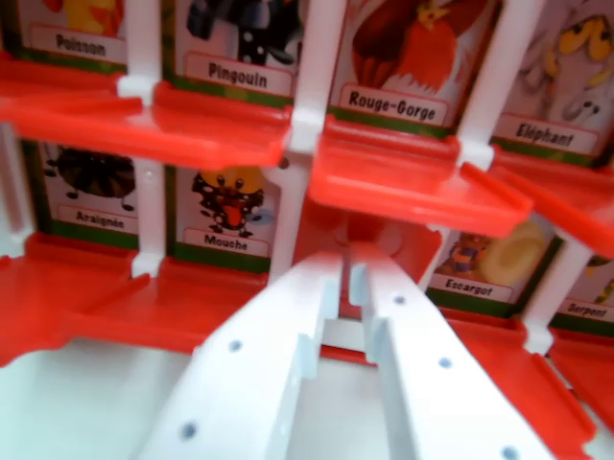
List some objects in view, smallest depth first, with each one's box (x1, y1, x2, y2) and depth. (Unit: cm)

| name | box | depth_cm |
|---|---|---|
| animal picture card | [330, 0, 496, 137] | 6.1 |
| animal picture card | [162, 0, 308, 107] | 6.2 |
| animal picture card | [493, 0, 614, 166] | 6.3 |
| animal picture card | [0, 0, 127, 73] | 6.3 |
| animal picture card | [23, 141, 138, 249] | 7.8 |
| animal picture card | [167, 167, 280, 273] | 7.9 |
| animal picture card | [427, 215, 555, 317] | 8.1 |
| animal picture card | [551, 256, 614, 336] | 8.3 |

